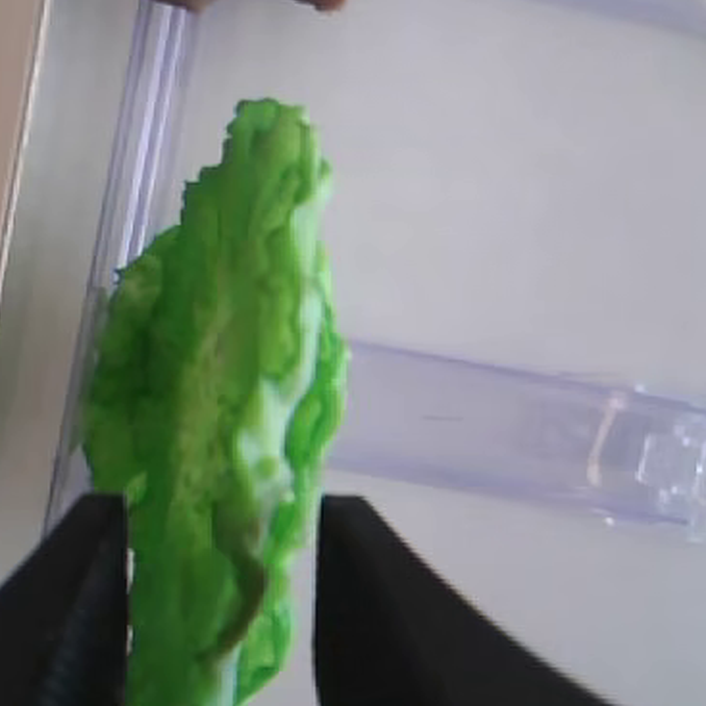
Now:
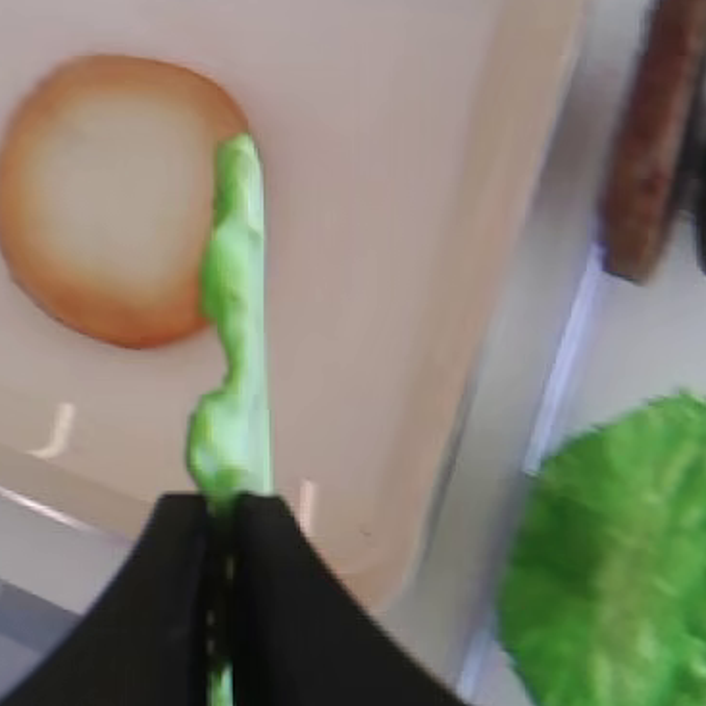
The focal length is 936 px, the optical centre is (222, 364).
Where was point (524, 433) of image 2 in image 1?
[102, 239]
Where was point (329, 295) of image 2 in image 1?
out of view
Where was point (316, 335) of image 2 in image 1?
out of view
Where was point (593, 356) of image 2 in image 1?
[171, 128]
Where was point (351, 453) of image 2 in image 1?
out of view
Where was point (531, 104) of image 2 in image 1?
out of view
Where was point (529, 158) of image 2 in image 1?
out of view
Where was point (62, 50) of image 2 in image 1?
out of view
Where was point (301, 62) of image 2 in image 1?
out of view
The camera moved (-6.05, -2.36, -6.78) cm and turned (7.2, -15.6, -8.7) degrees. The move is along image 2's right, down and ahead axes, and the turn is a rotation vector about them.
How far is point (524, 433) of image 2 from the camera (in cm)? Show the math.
In image 1: (102, 239)
Lens distortion: small
With the camera's turn undone = (102, 239) rotated by (-7.2, 15.6, 8.7) degrees = (369, 360)
Parallax in x = 369 - 524 = -155 px
Pixels from centre = 369 - 222 = 147 px
Depth = (focal length * move right - pixels from centre * move ahead) / parallax = (936 * (-6.05) - 147 * (-6.78)) / (-155) = (-5662.8 - (-996.66)) / (-155) = -4666.14 / (-155) = 30.1 cm
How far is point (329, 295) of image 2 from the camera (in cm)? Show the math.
In image 1: out of view, so can't triangulate
Depth ≈ 31.7 cm
